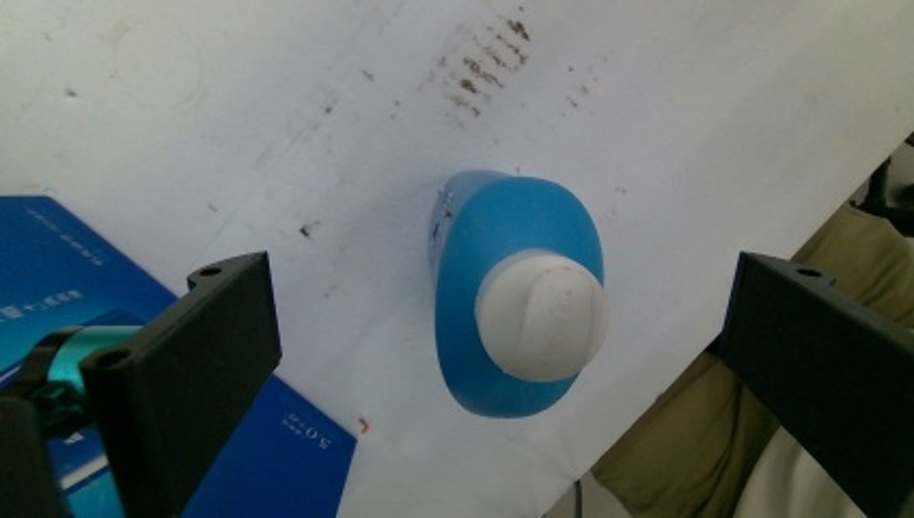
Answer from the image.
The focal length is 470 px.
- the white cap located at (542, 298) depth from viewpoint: 10.8 centimeters
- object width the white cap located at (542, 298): 3.1 centimeters
